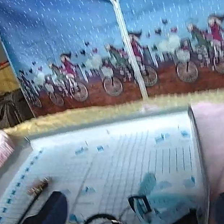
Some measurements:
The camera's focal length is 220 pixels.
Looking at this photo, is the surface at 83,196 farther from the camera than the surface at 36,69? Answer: No.
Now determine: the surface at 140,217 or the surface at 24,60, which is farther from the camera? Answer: surface at 24,60
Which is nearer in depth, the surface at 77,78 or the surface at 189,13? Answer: surface at 189,13
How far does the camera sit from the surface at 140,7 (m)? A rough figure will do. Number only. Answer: 0.89
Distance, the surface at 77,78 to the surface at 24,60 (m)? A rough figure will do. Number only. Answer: 0.36
